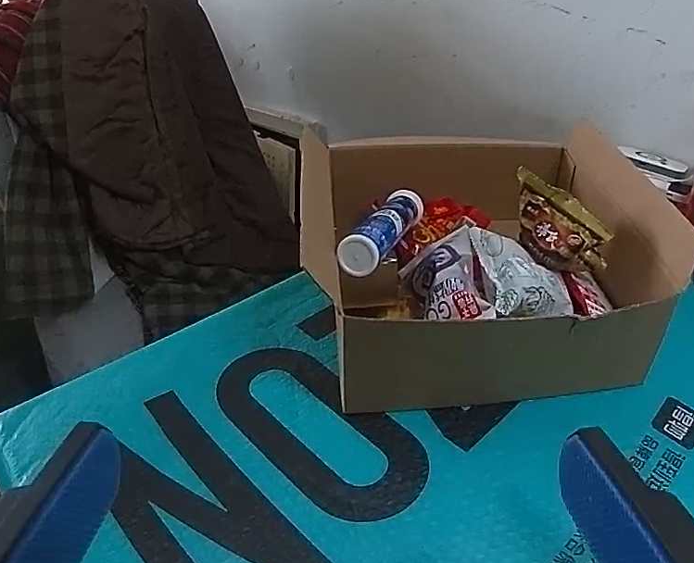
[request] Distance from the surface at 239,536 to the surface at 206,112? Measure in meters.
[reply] 0.777
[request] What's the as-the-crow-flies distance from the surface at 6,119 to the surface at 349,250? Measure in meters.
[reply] 0.611
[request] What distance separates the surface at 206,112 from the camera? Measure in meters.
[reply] 0.921
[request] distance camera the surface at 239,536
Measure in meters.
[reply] 0.304
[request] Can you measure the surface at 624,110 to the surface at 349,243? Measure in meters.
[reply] 0.485
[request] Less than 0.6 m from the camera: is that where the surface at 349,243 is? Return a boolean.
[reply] True
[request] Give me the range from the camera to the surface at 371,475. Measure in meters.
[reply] 0.341
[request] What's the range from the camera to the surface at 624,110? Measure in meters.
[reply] 0.641
